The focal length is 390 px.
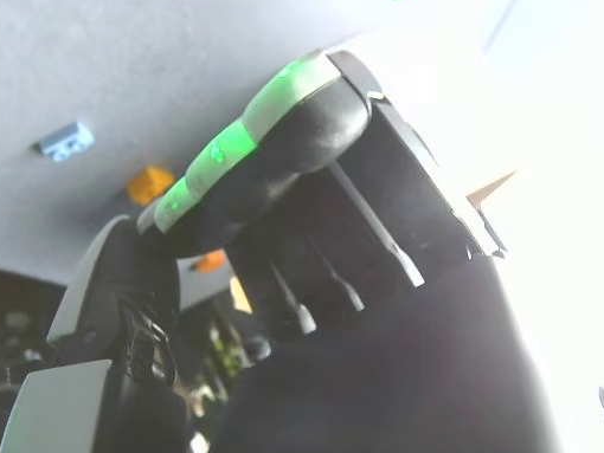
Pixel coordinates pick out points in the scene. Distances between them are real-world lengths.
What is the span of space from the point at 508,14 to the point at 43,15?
45.0 centimetres

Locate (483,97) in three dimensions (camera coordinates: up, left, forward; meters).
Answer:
(0.106, -0.150, 0.327)

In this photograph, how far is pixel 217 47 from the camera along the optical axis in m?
0.290

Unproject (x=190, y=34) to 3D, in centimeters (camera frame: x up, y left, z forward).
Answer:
(12.7, 7.4, 27.0)

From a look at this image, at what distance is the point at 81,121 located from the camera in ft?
0.949

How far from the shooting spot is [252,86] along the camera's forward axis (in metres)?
0.345

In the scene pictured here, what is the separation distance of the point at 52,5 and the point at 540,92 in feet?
1.612

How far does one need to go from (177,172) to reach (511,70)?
0.413 meters

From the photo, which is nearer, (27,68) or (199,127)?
(27,68)

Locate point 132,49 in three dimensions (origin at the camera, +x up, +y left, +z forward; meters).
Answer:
(0.112, 0.107, 0.257)

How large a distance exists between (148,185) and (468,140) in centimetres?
28.5

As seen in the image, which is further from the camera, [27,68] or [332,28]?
[332,28]

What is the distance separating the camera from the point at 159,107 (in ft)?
1.031

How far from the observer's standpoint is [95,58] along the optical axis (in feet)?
0.822

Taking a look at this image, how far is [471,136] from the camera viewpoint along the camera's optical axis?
1.030 ft

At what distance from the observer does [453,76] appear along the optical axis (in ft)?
1.095

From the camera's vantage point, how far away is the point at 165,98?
309 millimetres

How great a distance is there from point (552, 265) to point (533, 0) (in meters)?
0.386

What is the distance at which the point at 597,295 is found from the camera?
0.562 meters

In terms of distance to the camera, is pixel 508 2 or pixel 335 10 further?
pixel 508 2
